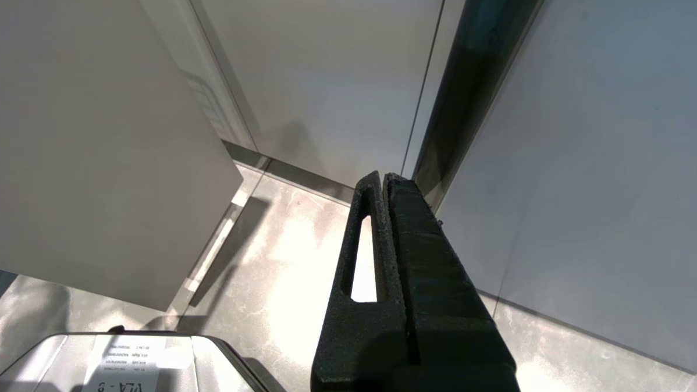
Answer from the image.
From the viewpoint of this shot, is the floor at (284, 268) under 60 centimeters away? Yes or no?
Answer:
no
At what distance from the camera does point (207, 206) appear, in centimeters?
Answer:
71.2 centimeters from the camera.
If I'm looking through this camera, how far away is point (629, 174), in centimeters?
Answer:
About 31.6 centimeters.
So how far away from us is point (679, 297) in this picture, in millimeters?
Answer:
It's about 446 millimeters away.
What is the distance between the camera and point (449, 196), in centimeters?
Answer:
The depth is 48.4 centimeters.
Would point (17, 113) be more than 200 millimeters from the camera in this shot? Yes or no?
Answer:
yes
